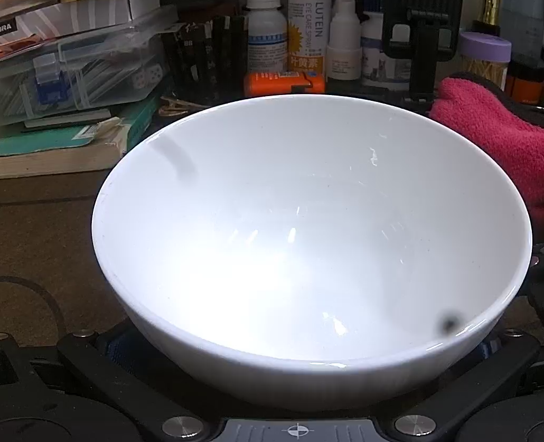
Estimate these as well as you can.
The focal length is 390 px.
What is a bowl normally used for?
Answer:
Holding food
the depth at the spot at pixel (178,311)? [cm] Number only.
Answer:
12.4
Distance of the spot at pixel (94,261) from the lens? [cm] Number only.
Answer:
18.1
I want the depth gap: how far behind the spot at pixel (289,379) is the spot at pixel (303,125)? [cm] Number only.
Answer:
8.7
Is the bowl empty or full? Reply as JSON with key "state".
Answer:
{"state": "empty"}
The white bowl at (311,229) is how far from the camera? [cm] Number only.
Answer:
15.9
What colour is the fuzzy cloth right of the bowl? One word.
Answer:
Pink
